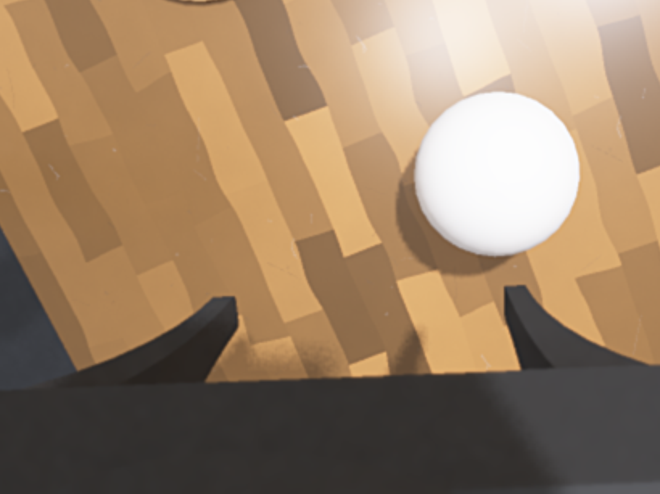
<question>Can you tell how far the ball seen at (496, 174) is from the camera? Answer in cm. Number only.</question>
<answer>18.7</answer>
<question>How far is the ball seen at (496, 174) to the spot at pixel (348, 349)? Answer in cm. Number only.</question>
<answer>13.7</answer>
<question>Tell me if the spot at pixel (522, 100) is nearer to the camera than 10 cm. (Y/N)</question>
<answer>N.</answer>
